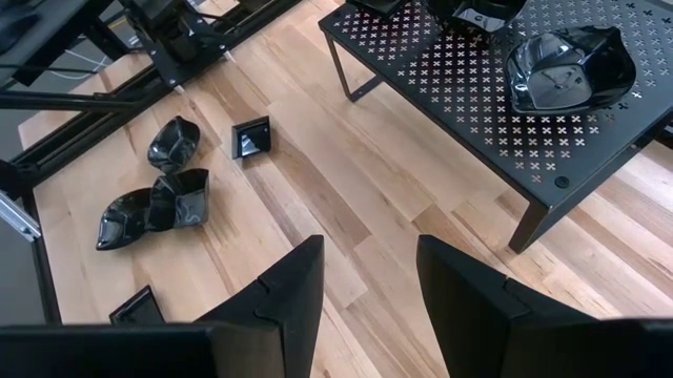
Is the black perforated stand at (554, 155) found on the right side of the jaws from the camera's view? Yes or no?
Yes.

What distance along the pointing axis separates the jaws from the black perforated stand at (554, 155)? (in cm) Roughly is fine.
16

